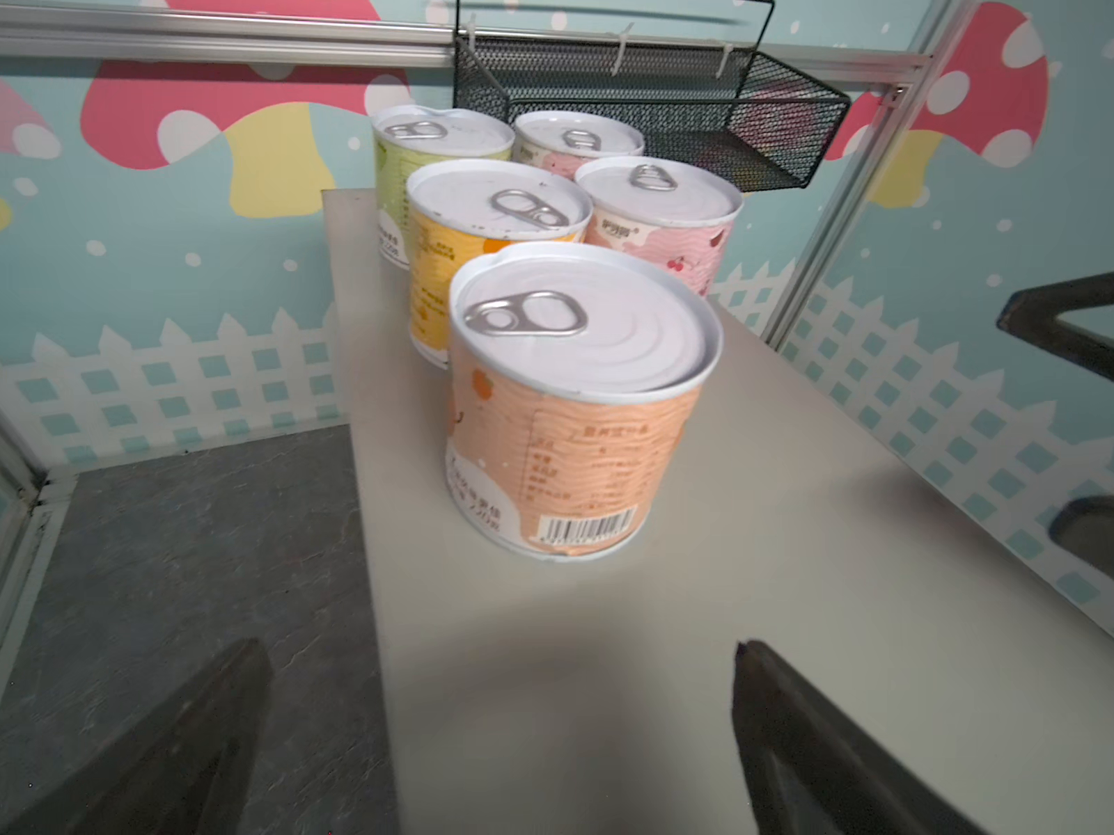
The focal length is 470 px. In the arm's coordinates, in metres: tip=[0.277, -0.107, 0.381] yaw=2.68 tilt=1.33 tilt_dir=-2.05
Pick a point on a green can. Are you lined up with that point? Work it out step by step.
Green can: pixel (420, 134)
Spot straight below the gripper: (484, 721)
Error right in the image ≈ -0.039 m
Error up in the image ≈ 0.225 m
Image right, in the arm's axes = (cos(yaw), sin(yaw)) = (cos(2.68), sin(2.68)) = (-0.895, 0.445)
Image up, in the arm's axes = (-sin(yaw), cos(yaw)) = (-0.445, -0.895)
Move = error right × image right + error up × image up = -0.039 × (-0.895, 0.445) + 0.225 × (-0.445, -0.895) = (-0.065, -0.219) m
Goal = tip + move = (0.277, -0.107) + (-0.065, -0.219) = (0.212, -0.326) m
Length of the move = √((-0.065)² + (-0.219)²) = 0.228 m
Lined up (within 0.02 m)? 0.228 ≥ 0.02, so no
